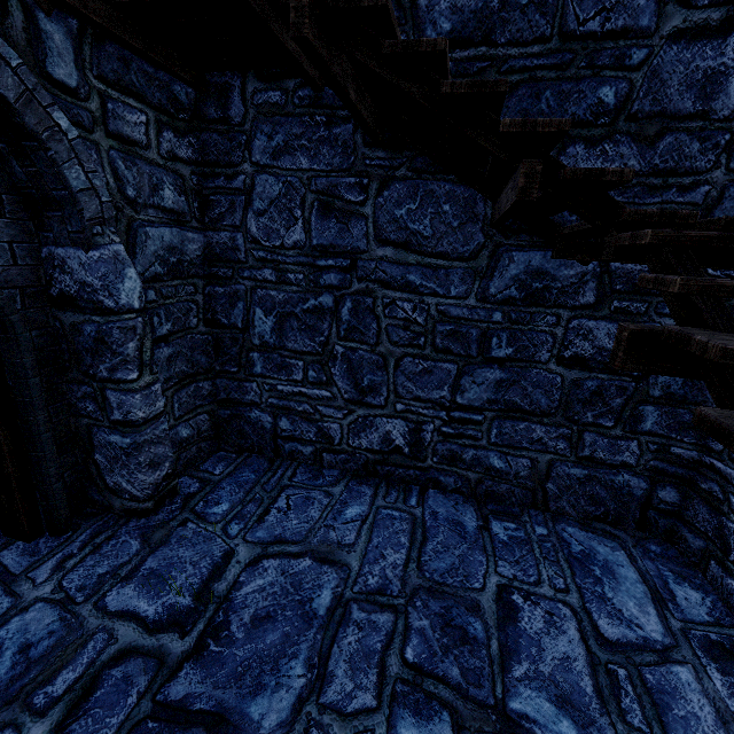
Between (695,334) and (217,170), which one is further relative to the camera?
(217,170)

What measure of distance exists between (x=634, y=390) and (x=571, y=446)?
90cm

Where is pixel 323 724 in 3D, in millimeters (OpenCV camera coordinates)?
(-281, 2331, 2395)

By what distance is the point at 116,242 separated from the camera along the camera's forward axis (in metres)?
3.34

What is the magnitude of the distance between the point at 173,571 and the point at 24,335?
8.12 feet

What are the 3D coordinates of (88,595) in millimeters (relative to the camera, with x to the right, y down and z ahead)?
(-2380, 1958, 3141)

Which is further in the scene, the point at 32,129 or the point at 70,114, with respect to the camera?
the point at 70,114

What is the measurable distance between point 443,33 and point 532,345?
3.18m

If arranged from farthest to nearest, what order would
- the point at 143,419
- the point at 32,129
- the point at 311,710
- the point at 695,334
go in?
the point at 143,419 > the point at 32,129 > the point at 311,710 > the point at 695,334

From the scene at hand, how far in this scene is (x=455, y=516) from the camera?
4383 millimetres

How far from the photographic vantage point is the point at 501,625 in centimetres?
312

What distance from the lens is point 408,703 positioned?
2.54 meters

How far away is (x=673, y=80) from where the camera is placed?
10.4 ft

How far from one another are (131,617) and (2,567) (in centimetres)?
147

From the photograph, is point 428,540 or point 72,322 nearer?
point 72,322

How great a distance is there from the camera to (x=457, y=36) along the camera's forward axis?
3451 millimetres

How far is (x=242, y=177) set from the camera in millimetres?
4309

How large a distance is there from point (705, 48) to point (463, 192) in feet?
7.05

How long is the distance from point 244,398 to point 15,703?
3338mm

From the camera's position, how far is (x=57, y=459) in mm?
3709

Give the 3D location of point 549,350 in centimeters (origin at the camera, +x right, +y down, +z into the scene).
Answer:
(201, -18, 403)

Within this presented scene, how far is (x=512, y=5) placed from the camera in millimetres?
3293

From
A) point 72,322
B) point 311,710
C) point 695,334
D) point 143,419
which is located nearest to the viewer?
point 695,334
